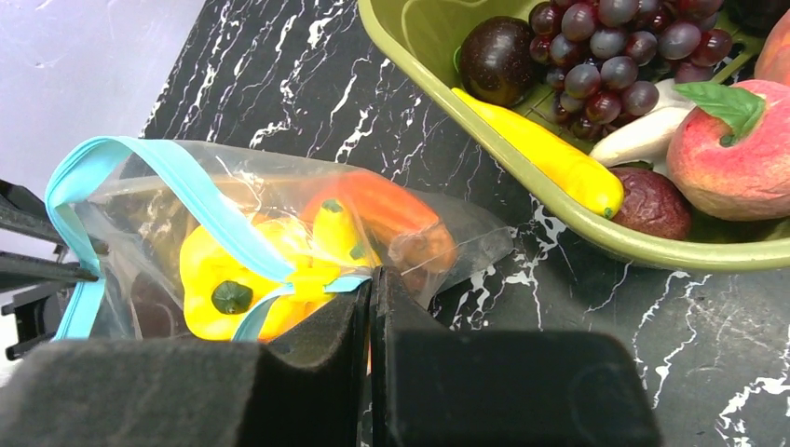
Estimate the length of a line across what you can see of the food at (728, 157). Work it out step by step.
Physical size ≈ 6.5 cm
Opposite edges: (728, 87), (728, 219)
Apparent size = 219 - 87 = 132 px
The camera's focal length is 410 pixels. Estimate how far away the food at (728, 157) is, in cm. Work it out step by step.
Depth = focal length * physical size / apparent size = 410 * 6.5 / 132 = 20.2 cm
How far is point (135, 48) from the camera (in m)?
0.603
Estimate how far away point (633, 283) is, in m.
0.287
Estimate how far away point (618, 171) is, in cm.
24.7
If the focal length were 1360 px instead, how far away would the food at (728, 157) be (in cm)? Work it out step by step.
Depth = focal length * physical size / apparent size = 1360 * 6.5 / 132 = 67.0 cm
